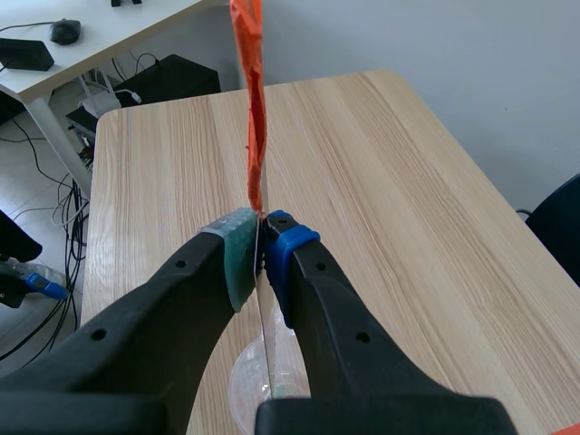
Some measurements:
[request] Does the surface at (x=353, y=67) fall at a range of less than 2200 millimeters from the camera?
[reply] yes
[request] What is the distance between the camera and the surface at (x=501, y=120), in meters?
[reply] 0.842 meters
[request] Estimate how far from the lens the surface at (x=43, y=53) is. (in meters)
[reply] 0.718 meters
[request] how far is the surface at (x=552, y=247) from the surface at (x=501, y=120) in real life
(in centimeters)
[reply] 37.6 centimeters
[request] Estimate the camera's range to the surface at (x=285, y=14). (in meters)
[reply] 1.117 meters
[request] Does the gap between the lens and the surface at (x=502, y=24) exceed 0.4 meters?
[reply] yes
